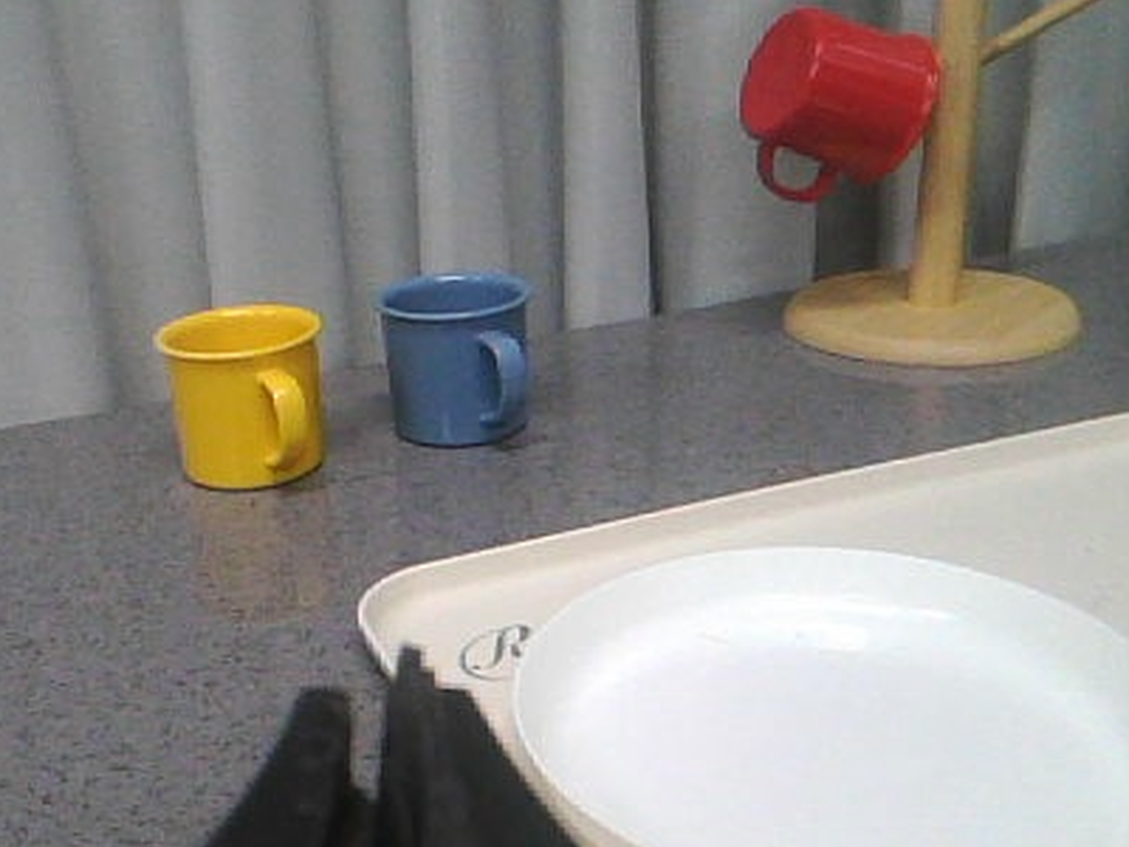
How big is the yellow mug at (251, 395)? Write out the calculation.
Real span ≈ 6.9 cm
Endpoints: (172, 398), (321, 394)
Span in the image = √((321 - 172)² + (398 - 394)²) = 149 px
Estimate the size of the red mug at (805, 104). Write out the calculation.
Real span ≈ 9.4 cm
Endpoints: (742, 87), (922, 135)
Span in the image = √((922 - 742)² + (135 - 87)²) = 186 px
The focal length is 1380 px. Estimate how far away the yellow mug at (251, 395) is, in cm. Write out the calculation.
Distance = focal length · real span / span in the image = 1380 · 6.9 / 149 = 63.9 cm
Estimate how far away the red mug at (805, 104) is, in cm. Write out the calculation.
Distance = focal length · real span / span in the image = 1380 · 9.4 / 186 = 69.7 cm
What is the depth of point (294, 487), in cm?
63.3
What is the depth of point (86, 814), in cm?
41.1
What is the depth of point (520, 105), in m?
0.78
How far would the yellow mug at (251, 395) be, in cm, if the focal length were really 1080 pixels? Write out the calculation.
Distance = focal length · real span / span in the image = 1080 · 6.9 / 149 = 50.0 cm
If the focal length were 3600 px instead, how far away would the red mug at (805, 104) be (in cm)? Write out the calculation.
Distance = focal length · real span / span in the image = 3600 · 9.4 / 186 = 181.9 cm
